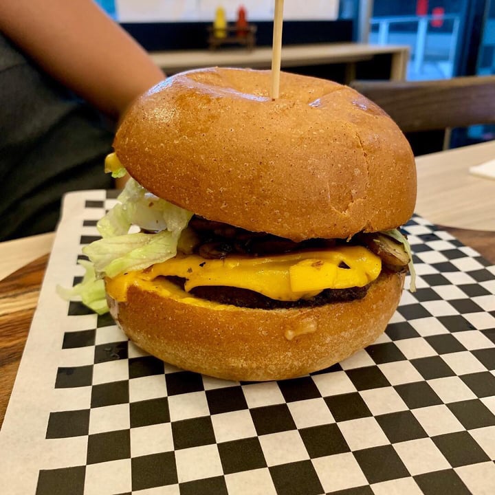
Prompt: What width must the gripper clear to close on the burger? Roughly is fine.
Response: 12 cm

Prompt: What length does the burger top bun seen at [271, 152] have? Roughly is fine.
Response: 11 cm

Prompt: longest dimension the melted cheese slice
Roughly is fine.
Response: 10 cm

